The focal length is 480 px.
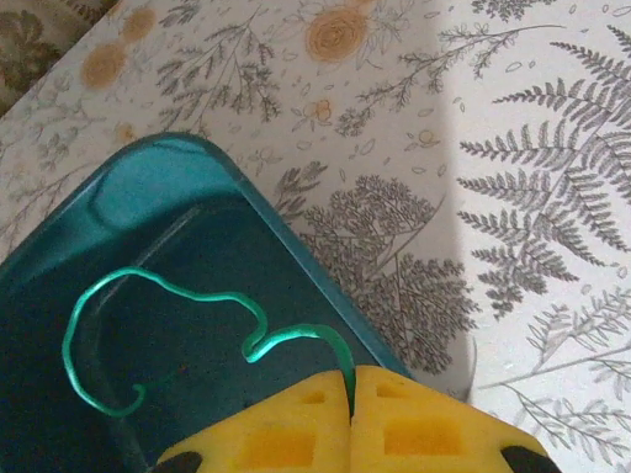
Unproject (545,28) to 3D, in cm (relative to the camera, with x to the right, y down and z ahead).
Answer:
(12.2, -11.0, 24.3)

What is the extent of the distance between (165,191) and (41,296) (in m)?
0.09

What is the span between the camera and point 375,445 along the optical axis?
66 mm

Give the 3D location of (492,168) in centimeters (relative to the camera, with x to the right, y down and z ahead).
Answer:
(8.9, -3.4, 23.6)

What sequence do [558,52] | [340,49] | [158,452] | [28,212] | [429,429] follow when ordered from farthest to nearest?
[28,212]
[340,49]
[158,452]
[558,52]
[429,429]

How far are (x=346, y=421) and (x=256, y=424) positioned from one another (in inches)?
0.52

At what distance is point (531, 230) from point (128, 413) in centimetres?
23.1

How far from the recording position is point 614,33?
22.9 cm

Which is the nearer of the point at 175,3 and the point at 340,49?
the point at 340,49

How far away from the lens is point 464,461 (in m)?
0.06

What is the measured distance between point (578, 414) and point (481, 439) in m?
0.17

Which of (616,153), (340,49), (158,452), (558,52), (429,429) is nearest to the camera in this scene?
(429,429)

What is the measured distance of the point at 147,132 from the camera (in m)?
0.32

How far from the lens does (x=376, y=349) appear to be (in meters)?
0.17

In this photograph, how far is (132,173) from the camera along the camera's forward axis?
24.3cm

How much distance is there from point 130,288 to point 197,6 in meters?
0.20

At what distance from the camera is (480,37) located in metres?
0.26

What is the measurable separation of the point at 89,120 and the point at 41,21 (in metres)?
0.09

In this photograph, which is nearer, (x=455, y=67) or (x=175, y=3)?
(x=455, y=67)

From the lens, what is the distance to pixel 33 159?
1.168 ft

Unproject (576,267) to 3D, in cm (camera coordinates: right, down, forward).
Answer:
(11.8, 1.4, 21.1)

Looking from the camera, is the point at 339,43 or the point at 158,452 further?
the point at 339,43

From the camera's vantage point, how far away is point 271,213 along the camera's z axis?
19.4 centimetres
